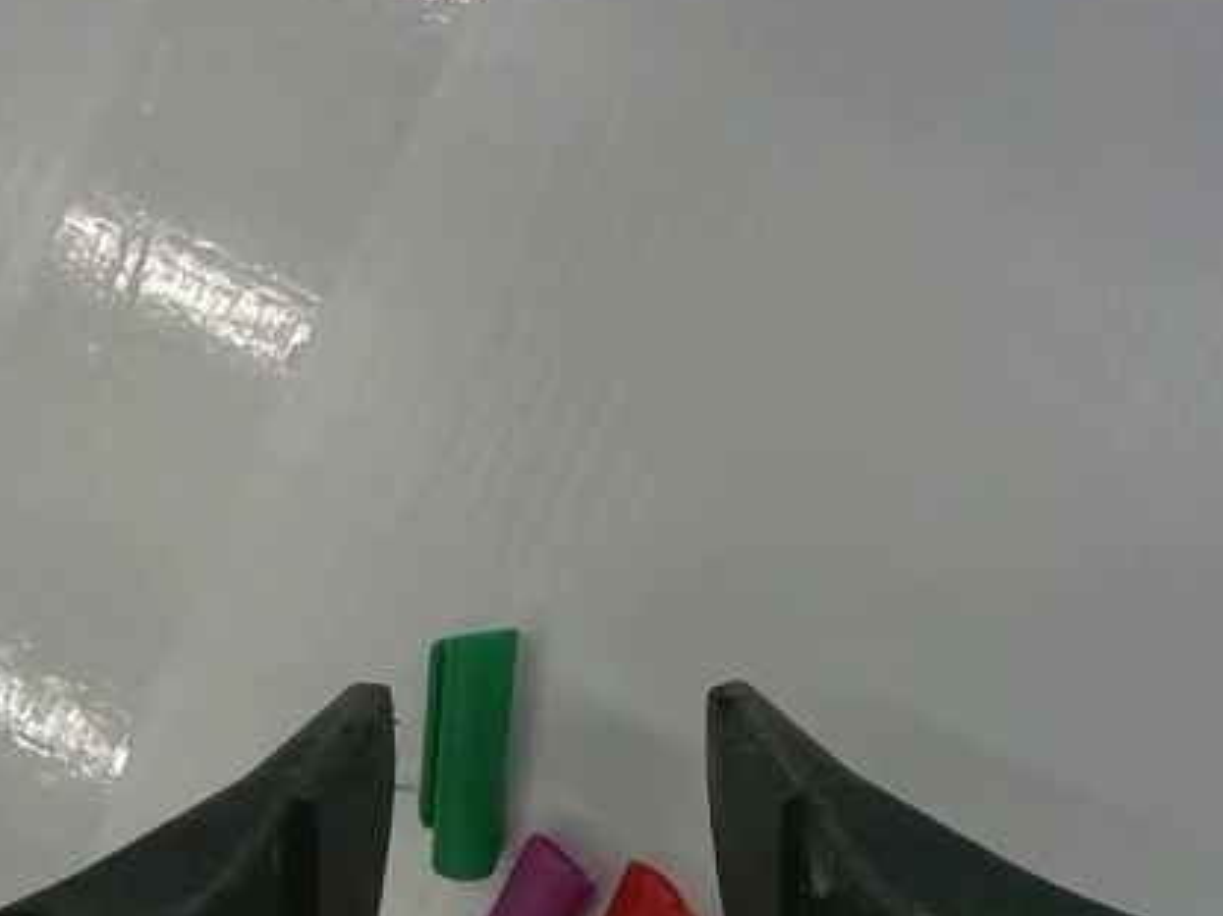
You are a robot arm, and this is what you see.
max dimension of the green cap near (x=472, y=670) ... 4.0 centimeters
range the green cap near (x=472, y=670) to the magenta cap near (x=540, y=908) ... 4.0 centimeters
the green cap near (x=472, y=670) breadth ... 1.3 centimeters
